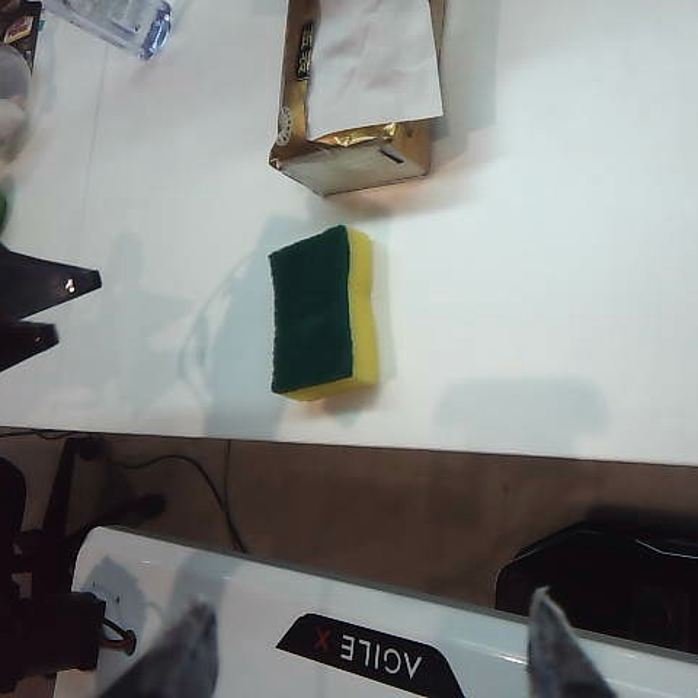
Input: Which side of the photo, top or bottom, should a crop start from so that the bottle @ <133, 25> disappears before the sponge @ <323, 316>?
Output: top
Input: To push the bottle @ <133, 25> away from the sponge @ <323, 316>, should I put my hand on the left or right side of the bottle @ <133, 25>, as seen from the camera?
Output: right
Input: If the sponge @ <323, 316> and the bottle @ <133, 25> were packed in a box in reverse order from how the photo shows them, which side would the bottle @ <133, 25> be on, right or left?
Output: right
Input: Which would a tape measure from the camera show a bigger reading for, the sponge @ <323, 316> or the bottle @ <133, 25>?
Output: the bottle
